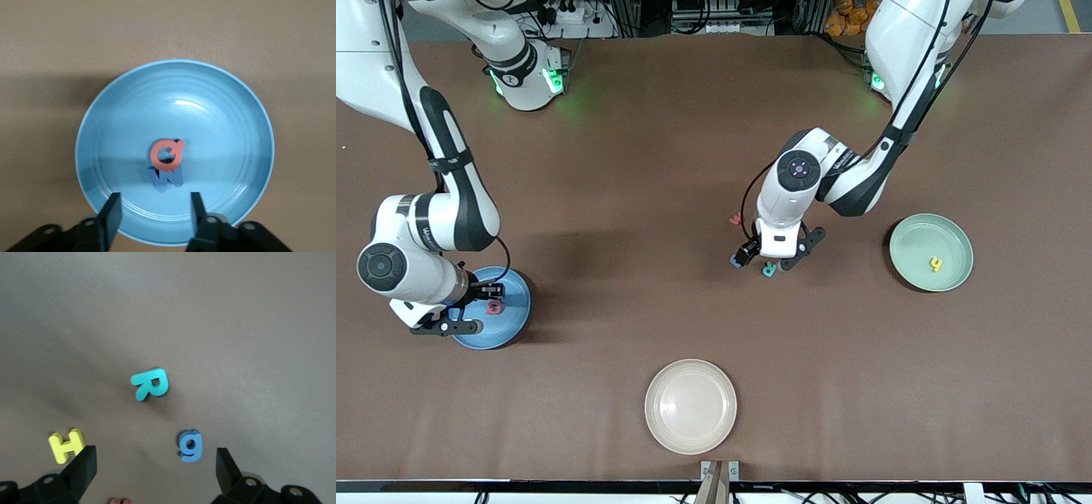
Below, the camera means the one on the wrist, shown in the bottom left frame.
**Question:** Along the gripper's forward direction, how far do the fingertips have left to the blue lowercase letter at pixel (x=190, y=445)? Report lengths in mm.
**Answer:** ~55 millimeters

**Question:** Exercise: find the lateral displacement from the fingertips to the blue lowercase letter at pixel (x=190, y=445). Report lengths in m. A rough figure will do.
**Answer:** right by 0.03 meters

